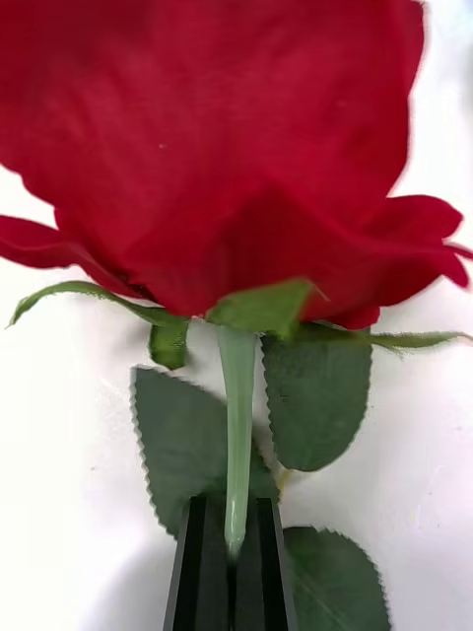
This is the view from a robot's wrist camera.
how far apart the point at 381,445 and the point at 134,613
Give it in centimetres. Roughly 9 cm in a straight line.
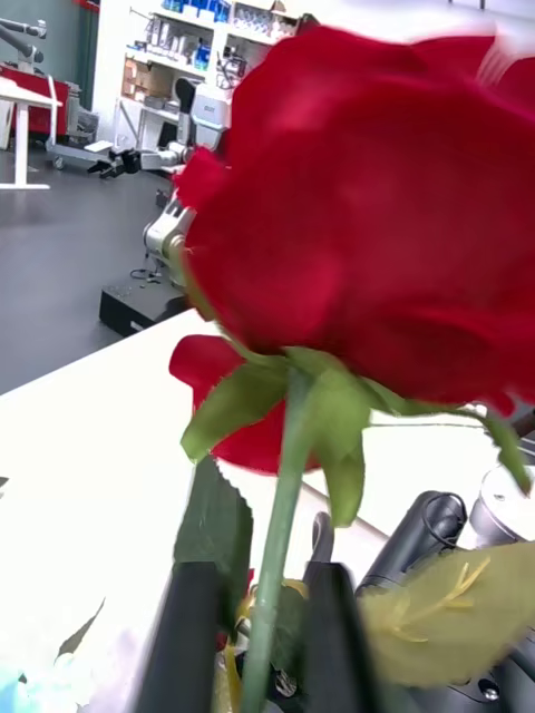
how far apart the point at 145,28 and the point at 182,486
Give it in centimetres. Roughly 699 cm in a straight line.
